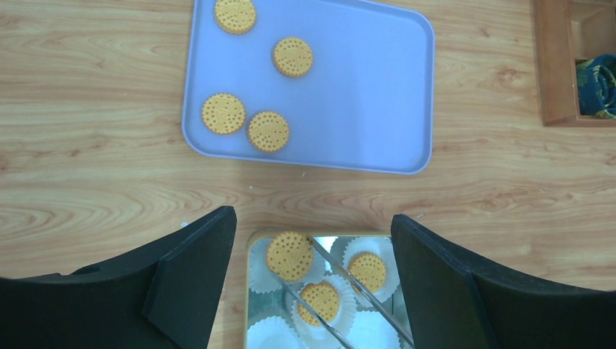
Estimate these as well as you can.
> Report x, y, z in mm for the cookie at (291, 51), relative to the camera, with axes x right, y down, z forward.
(-27, -153, 380)
